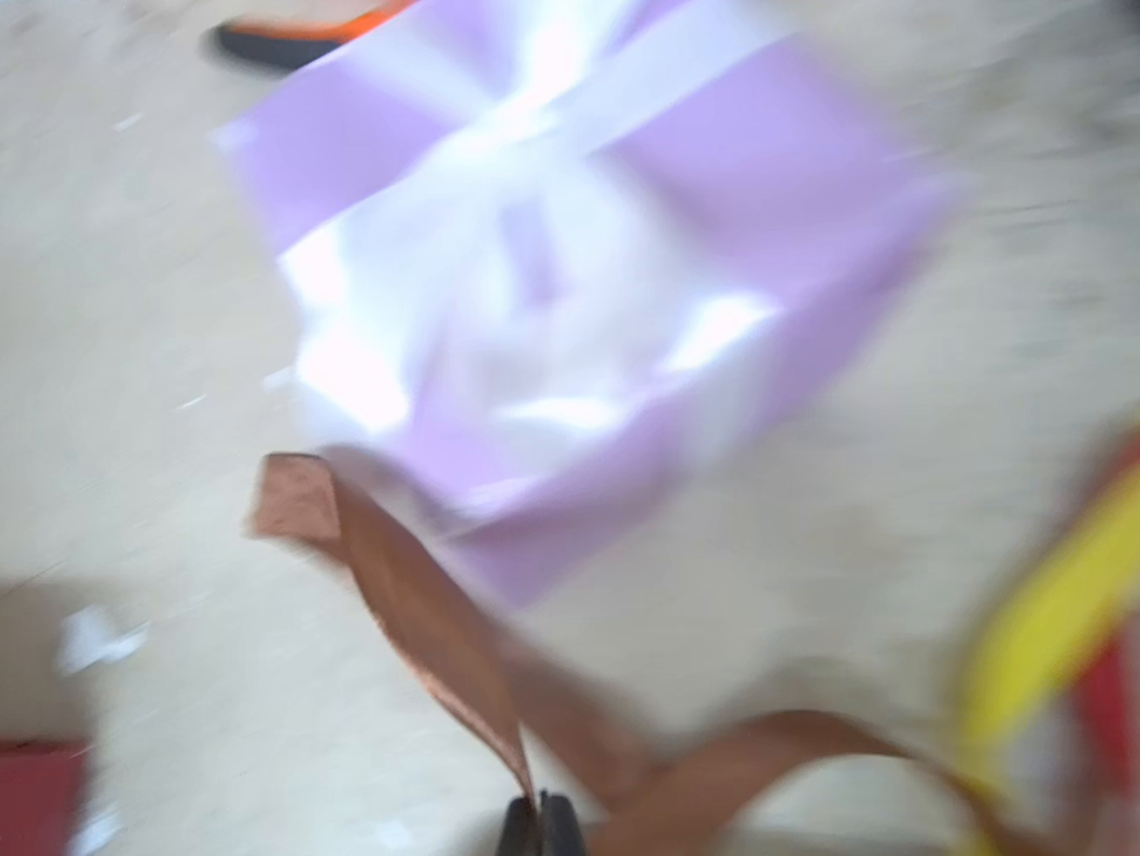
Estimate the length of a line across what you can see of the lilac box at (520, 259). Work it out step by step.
Physical span ~ 13.7 cm
Edge pixels: (305, 414), (809, 53)
Apparent span = sqrt((809 - 305)**2 + (414 - 53)**2) = 620 px
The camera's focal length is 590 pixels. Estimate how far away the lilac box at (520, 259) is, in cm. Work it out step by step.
Distance = focal length * physical span / apparent span = 590 * 13.7 / 620 = 13.0 cm
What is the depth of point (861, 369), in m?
0.194
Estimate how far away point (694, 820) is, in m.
0.161
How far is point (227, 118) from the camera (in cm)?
27.1
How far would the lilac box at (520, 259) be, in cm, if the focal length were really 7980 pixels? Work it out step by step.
Distance = focal length * physical span / apparent span = 7980 * 13.7 / 620 = 176.3 cm
